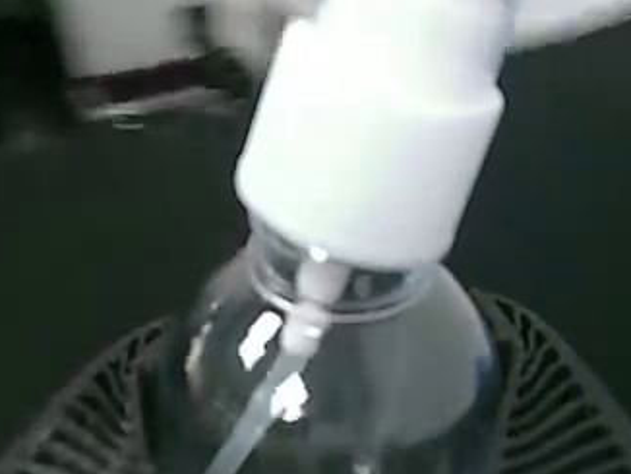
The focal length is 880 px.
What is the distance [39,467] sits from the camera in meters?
0.097

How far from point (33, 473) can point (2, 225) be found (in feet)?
0.982

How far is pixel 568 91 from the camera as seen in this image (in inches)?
17.04

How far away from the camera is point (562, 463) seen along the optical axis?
0.095 m

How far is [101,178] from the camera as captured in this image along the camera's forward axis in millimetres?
396

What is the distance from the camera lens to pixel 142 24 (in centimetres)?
141.6

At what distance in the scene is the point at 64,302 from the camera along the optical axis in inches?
13.47

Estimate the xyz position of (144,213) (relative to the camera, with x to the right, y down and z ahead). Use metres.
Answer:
(-0.072, -0.010, 0.377)

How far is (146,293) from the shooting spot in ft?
1.126

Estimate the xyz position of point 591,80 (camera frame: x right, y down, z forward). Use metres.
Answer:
(0.141, -0.080, 0.439)

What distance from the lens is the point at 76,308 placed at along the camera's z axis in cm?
33.9

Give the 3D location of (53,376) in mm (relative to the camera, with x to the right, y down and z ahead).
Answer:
(-90, 48, 315)

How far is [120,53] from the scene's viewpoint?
146.5 cm

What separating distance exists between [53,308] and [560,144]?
0.231m
